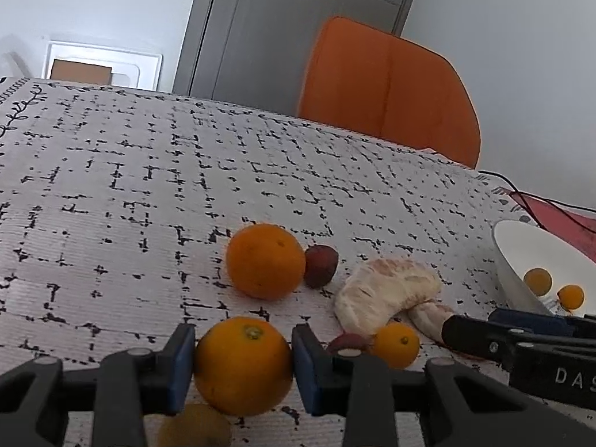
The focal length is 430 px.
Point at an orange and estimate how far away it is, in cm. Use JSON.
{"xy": [241, 366], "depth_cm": 12.6}
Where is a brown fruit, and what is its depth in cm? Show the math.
Position in the image: (321, 259)
Edges: (320, 288), (322, 245)
Apparent size = √((322 - 320)² + (288 - 245)²) = 43 px
Actual size ≈ 2.6 cm
Distance from the camera = focal length × actual size / apparent size = 430 × 2.6 / 43 = 26.0 cm
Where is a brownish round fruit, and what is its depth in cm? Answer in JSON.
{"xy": [197, 426], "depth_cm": 14.3}
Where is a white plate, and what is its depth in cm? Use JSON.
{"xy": [526, 246], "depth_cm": 35.2}
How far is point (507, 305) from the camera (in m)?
0.296
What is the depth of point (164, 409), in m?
0.096
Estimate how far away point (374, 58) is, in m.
0.798
